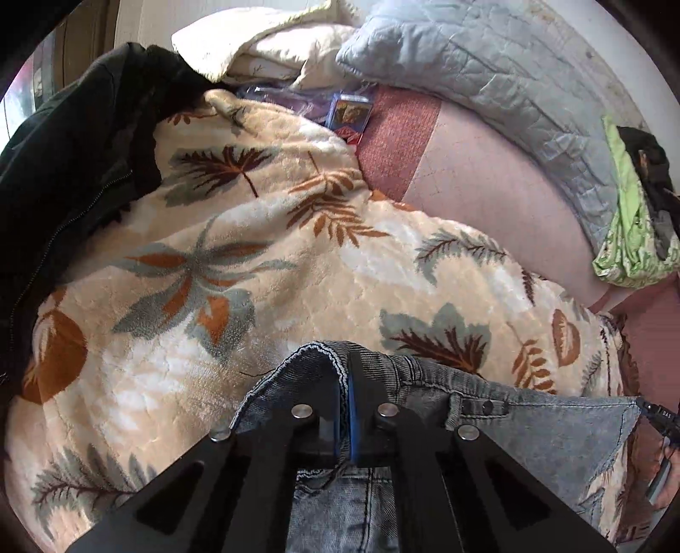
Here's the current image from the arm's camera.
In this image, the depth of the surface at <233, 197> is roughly 246 mm.
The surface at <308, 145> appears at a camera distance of 311 mm.
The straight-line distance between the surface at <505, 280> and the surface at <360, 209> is 244 mm.
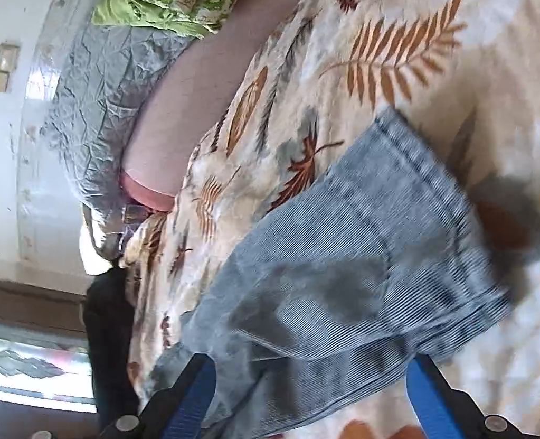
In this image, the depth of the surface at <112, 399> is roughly 707 mm.
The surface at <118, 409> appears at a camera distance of 695 mm.
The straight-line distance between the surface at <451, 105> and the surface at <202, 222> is 450 mm.
